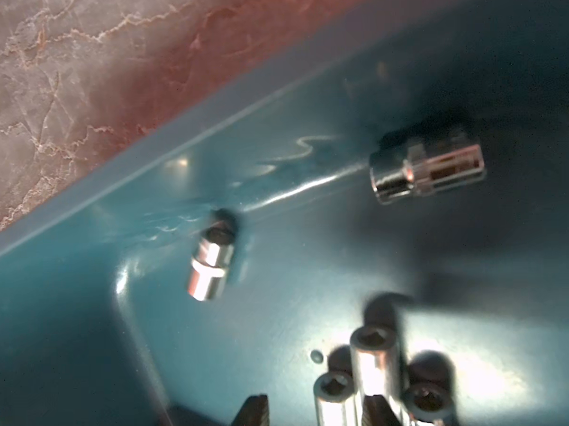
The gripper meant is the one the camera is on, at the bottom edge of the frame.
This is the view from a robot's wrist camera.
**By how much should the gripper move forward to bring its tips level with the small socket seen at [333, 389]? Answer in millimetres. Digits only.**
23

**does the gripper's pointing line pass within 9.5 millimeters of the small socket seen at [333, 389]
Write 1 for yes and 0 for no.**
0

